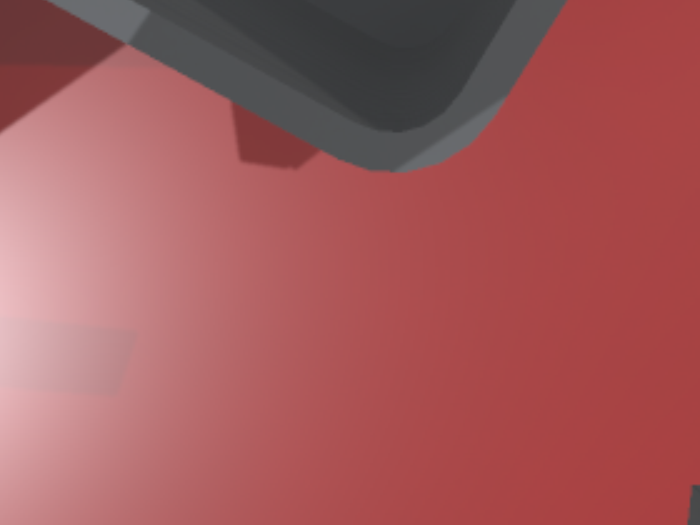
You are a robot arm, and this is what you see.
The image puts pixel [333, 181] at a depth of 0.204 m.
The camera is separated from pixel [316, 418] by 0.220 m.
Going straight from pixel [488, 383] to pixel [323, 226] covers 0.043 m.
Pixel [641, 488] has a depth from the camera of 0.220 m.
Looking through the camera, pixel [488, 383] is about 0.215 m away.
